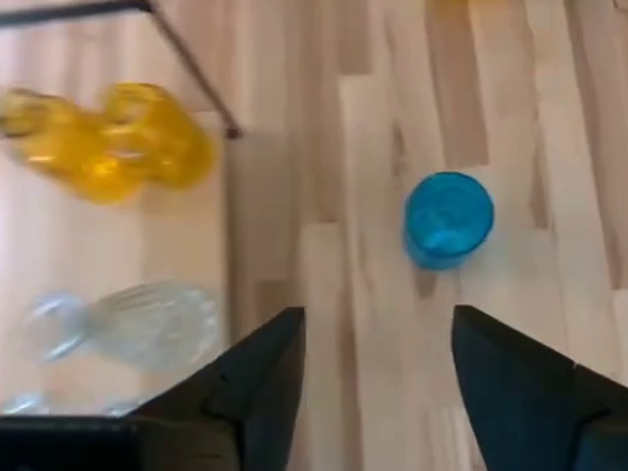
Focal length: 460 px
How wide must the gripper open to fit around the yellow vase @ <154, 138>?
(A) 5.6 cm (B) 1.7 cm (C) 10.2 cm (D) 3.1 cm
(A) 5.6 cm

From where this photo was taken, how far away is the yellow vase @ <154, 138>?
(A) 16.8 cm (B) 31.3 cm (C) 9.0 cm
(B) 31.3 cm

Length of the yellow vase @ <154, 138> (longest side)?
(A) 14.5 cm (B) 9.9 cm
(B) 9.9 cm

